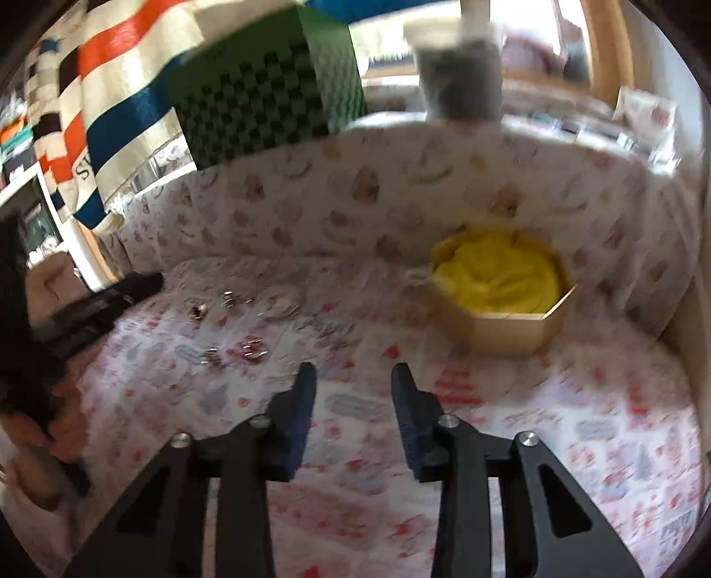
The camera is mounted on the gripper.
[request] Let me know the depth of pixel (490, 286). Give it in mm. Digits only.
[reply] 205
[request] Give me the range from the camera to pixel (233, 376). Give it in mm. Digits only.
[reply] 206
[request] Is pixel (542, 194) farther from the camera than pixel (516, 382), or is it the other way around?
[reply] pixel (542, 194)
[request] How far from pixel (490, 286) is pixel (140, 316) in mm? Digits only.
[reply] 434
